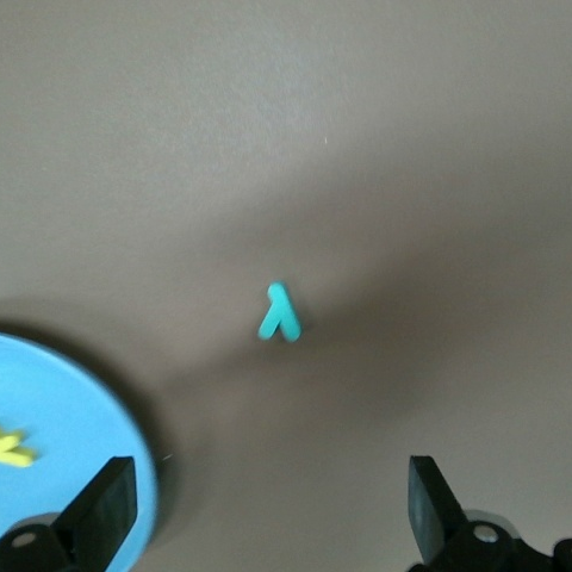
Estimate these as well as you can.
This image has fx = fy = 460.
Input: For this image, determine the depth of the blue plate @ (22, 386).
Output: about 27.4 cm
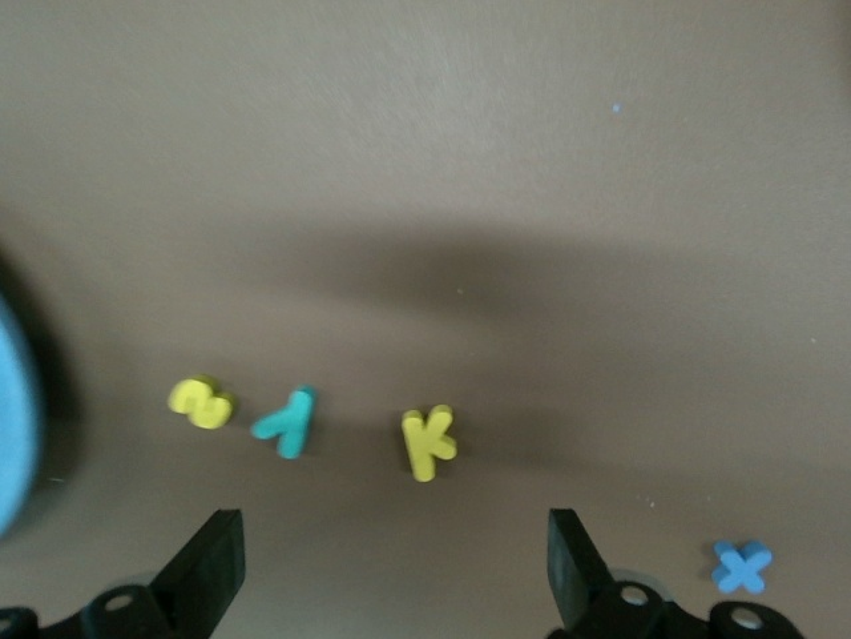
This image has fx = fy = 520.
Input: For this image, determine the depth of the blue plate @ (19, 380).
Output: about 20.7 cm
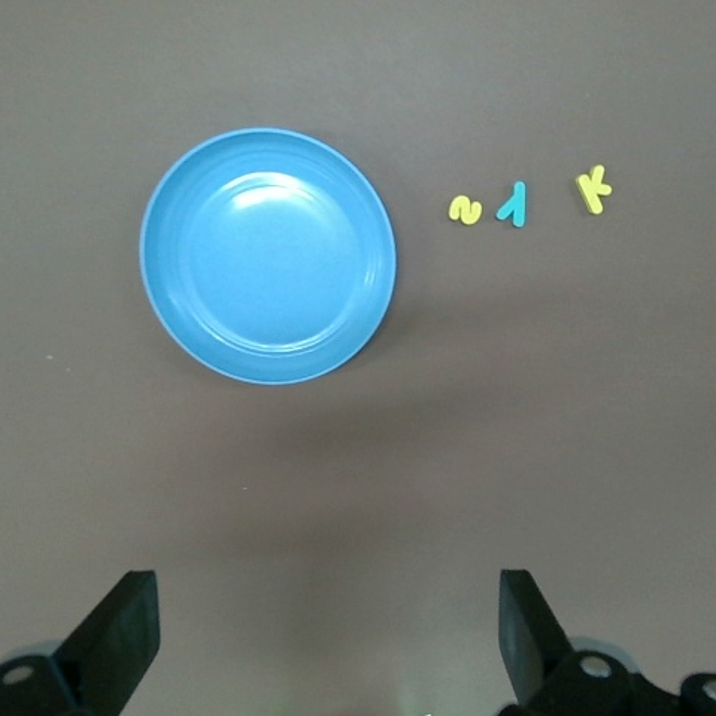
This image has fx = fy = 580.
Input: For this image, determine the depth of the blue plate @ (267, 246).
Output: about 46.3 cm
